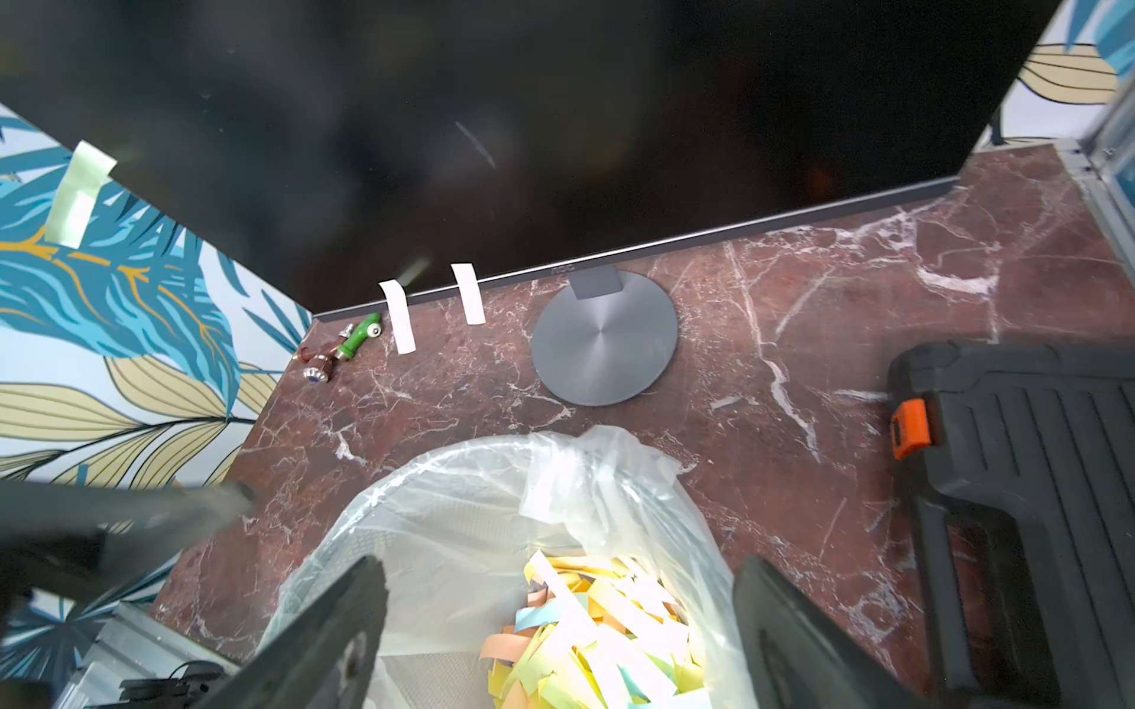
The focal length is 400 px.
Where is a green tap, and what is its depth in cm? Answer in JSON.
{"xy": [368, 328], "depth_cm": 67.9}
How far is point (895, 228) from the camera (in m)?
0.486
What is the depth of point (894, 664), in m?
0.310
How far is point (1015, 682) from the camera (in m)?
0.273
